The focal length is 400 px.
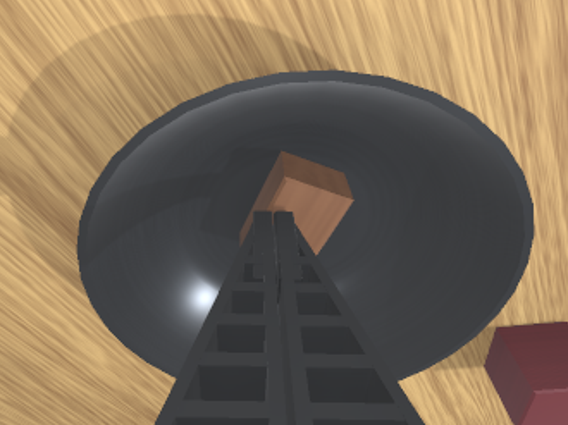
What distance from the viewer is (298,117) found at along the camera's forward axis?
0.473 ft

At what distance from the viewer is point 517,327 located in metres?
0.243

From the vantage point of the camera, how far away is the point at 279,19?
133 mm

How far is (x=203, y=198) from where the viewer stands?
0.170 m

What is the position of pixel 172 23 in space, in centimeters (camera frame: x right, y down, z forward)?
(-3.9, -6.5, 13.0)

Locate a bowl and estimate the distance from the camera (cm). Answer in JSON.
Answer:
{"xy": [386, 255], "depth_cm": 19.4}

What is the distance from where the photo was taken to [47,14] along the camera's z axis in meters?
0.124

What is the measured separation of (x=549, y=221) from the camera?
19.8 cm

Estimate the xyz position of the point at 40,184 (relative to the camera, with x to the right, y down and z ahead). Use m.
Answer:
(-0.106, -0.013, 0.165)

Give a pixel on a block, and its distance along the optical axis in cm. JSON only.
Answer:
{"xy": [305, 197], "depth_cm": 14.8}

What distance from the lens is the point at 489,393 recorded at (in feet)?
0.952

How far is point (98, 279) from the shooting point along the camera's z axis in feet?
0.488
